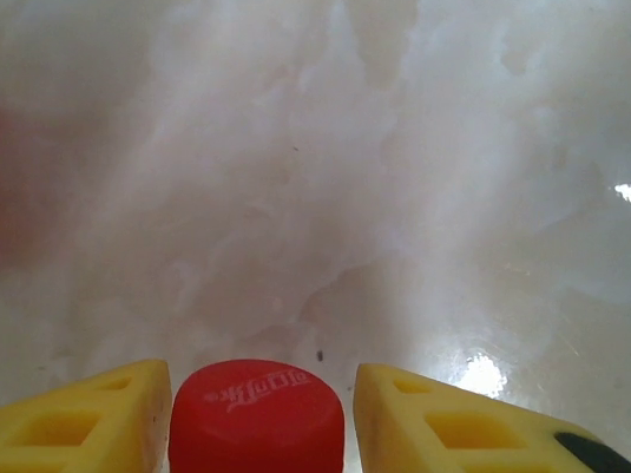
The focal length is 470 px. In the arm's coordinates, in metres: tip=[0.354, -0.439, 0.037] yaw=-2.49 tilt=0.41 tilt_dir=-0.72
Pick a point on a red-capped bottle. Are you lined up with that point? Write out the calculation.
Red-capped bottle: at (255, 437)
Spot straight below the gripper: (262, 384)
Offset right in the picture: about 0.001 m
Offset up in the picture: about 0.001 m
Picture right, in the arm's axes = (cos(yaw), sin(yaw)) = (cos(-2.49), sin(-2.49)) = (-0.795, -0.606)
Picture up, in the arm's axes = (-sin(yaw), cos(yaw)) = (0.606, -0.795)
Move = offset right * picture right + offset up * picture up = 0.001 * (-0.795, -0.606) + 0.001 * (0.606, -0.795) = (0.000, -0.001) m
Target = tip + move = (0.354, -0.439) + (0.000, -0.001) = (0.354, -0.440) m
Distance to move = sqrt(0.000^2 + (-0.001)^2) = 0.001 m
Lined up (within 0.02 m)? 0.001 < 0.02, so yes
